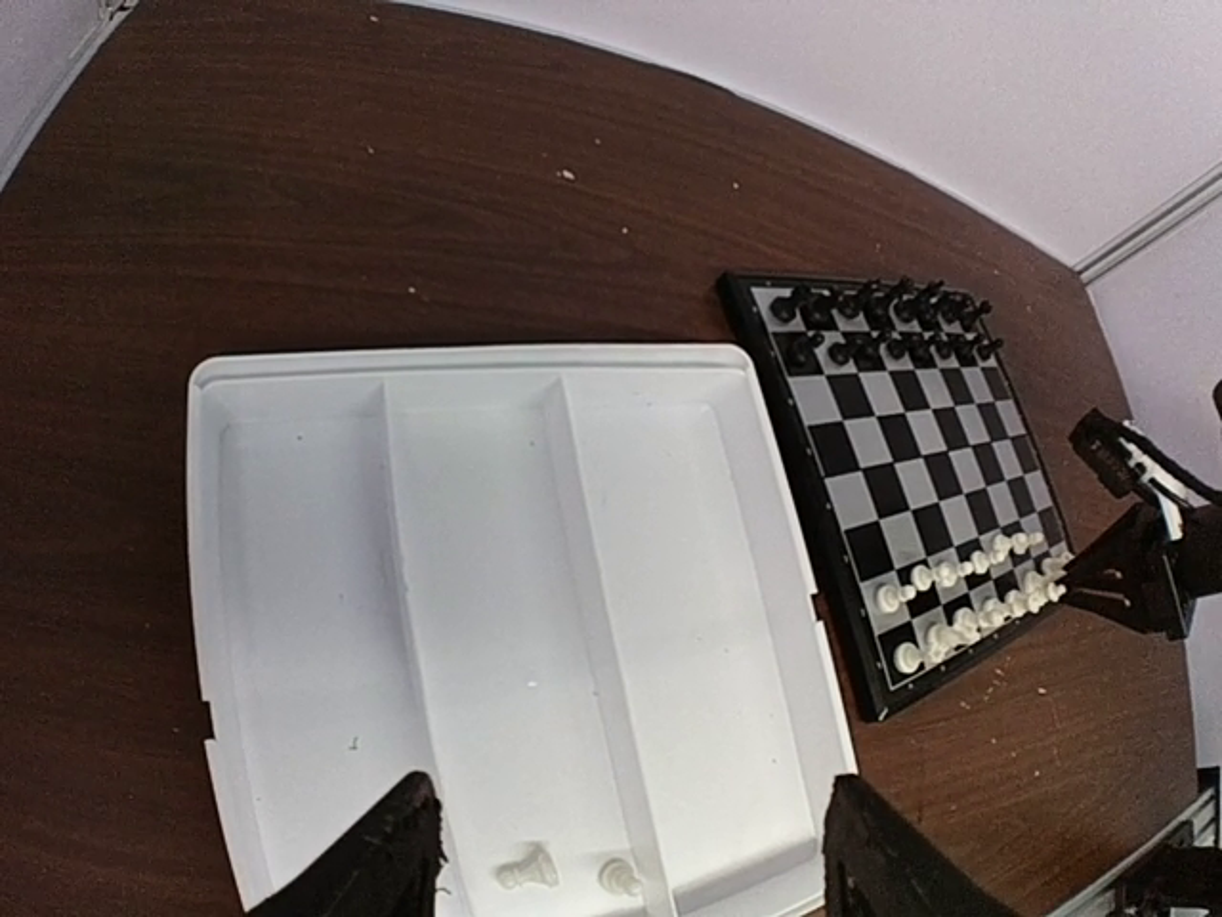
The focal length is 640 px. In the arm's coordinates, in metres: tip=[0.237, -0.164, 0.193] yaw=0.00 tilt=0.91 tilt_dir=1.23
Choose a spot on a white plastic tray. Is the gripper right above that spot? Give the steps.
White plastic tray: pixel (506, 572)
Going straight down, the gripper lands at: (465, 762)
Error right in the image ~ 0.014 m
Error up in the image ~ 0.085 m
Image right, in the arm's axes = (cos(yaw), sin(yaw)) = (cos(0.00), sin(0.00)) = (1.000, 0.000)
Image up, in the arm's axes = (-sin(yaw), cos(yaw)) = (0.000, 1.000)
Move = error right * image right + error up * image up = 0.014 * (1.000, 0.000) + 0.085 * (0.000, 1.000) = (0.014, 0.085) m
Goal = tip + move = (0.237, -0.164) + (0.014, 0.085) = (0.251, -0.079) m
Distance to move = sqrt(0.014**2 + 0.085**2) = 0.086 m
Lined up (within 0.02 m)? 0.086 >= 0.02, so no
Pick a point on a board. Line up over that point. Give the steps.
Board: pixel (909, 453)
Going straight down, the gripper lands at: (465, 762)
Error right in the image ~ 0.266 m
Error up in the image ~ 0.185 m
Image right, in the arm's axes = (cos(yaw), sin(yaw)) = (cos(0.00), sin(0.00)) = (1.000, 0.000)
Image up, in the arm's axes = (-sin(yaw), cos(yaw)) = (0.000, 1.000)
Move = error right * image right + error up * image up = 0.266 * (1.000, 0.000) + 0.185 * (0.000, 1.000) = (0.266, 0.185) m
Goal = tip + move = (0.237, -0.164) + (0.266, 0.185) = (0.503, 0.021) m
Distance to move = sqrt(0.266**2 + 0.185**2) = 0.324 m
Lined up before moving (within 0.02 m)? 0.324 >= 0.02, so no
